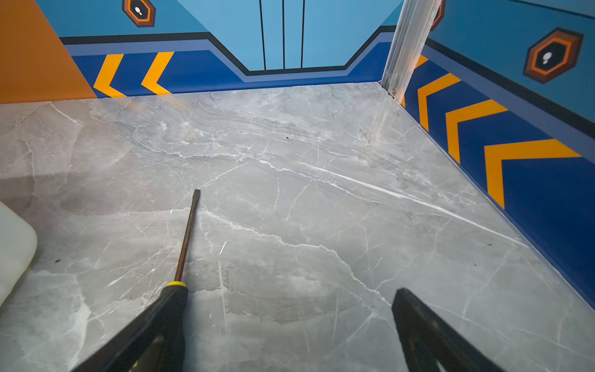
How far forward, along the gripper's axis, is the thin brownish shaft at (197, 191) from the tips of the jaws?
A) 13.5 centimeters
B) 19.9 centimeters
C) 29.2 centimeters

A)

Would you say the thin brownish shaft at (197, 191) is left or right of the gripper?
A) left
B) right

A)

